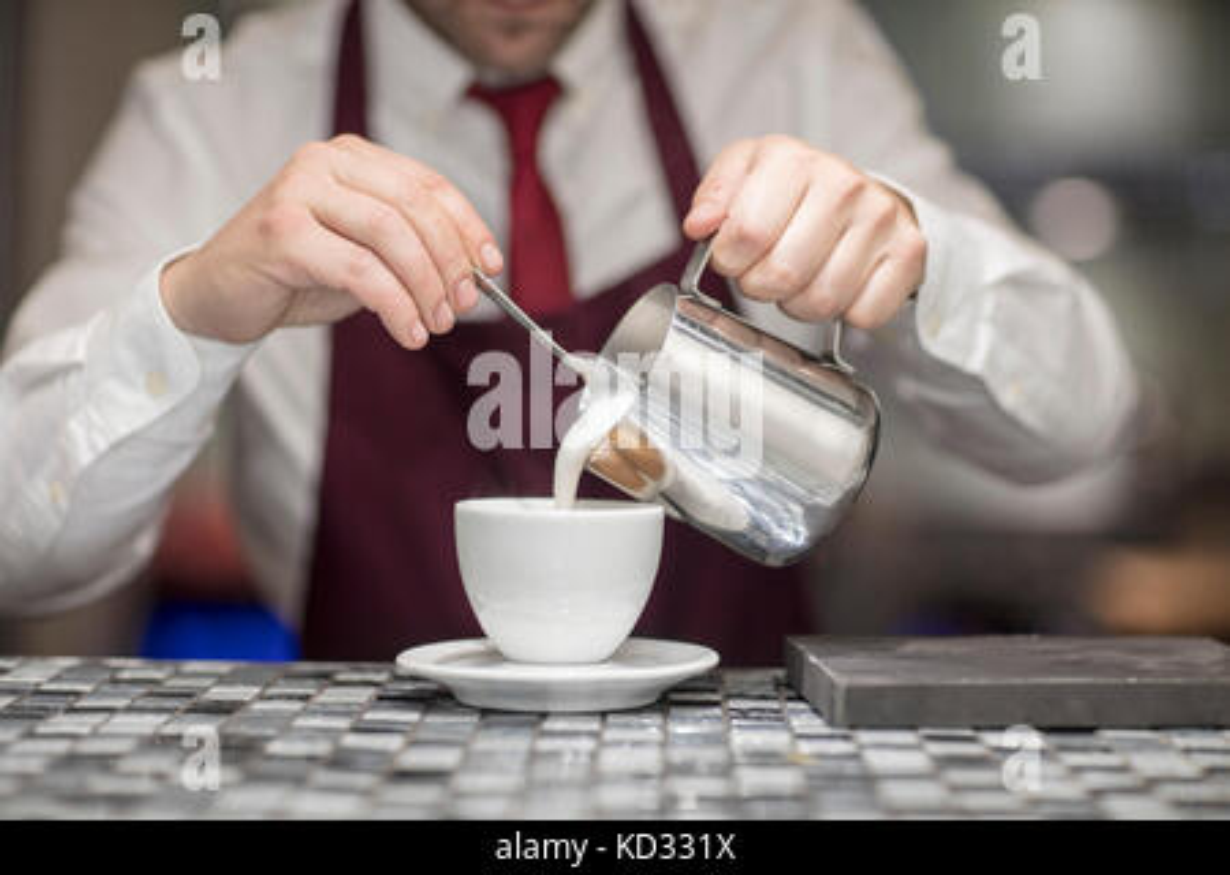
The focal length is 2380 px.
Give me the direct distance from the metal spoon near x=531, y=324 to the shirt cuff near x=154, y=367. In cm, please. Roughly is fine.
30
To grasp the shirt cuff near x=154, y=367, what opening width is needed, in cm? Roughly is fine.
8
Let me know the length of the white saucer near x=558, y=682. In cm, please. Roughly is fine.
13
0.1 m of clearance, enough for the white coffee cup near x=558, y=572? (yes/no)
Yes
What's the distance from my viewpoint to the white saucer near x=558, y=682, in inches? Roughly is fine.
39
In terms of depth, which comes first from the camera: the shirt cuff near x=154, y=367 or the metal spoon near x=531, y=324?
metal spoon
